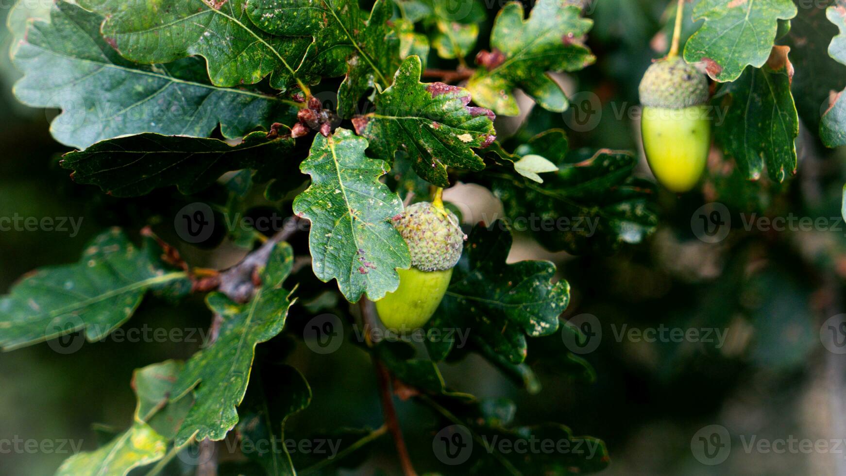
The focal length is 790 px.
From where this photo was taken, how far away is the twig at pixel [250, 263]?
Answer: 19.8 cm
Which is closer to where the photo was taken from, the acorn cap at pixel [431, 237] or the acorn at pixel [676, 123]?
Answer: the acorn cap
Do you think the green oak leaf at pixel [170, 161] or the spot at [536, 269] is closer to the camera?
Answer: the green oak leaf at pixel [170, 161]
What distance is the spot at [587, 92] from the camera at?
Answer: 27.2 cm
Which is nearer to us in this shot, the spot at [441, 332] or the spot at [140, 51]?
Answer: the spot at [140, 51]
